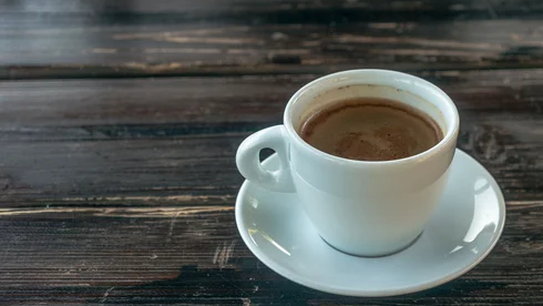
Tell me which of point 489,94 and the white coffee cup sits nearer to the lens. Tell me briefly.
=> the white coffee cup
From this vantage point, how far off is the cup handle? Tell me briefly.
=> Roughly 19.6 in from the viewpoint.
How far away does the coffee foam sit from the point where this was shot? Tell me briefly.
=> I'd say 20.3 in.
